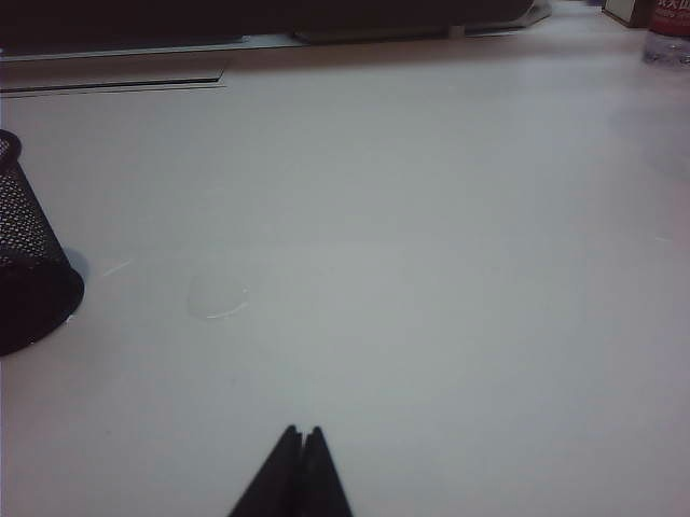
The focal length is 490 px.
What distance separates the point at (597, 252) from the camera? Around 0.321 meters.
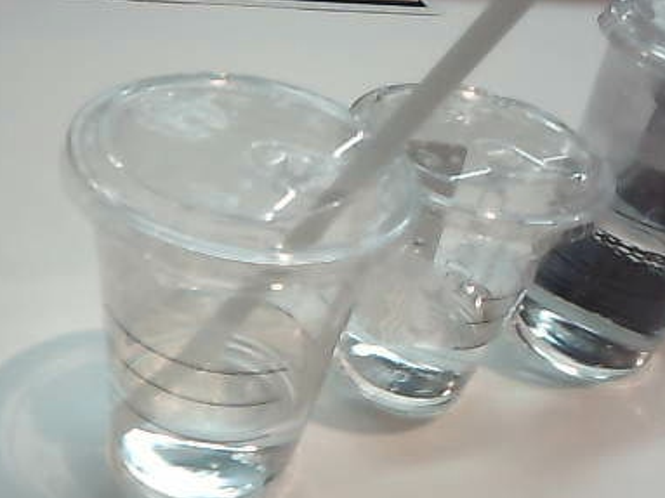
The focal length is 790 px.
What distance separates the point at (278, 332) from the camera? Around 0.209 meters.
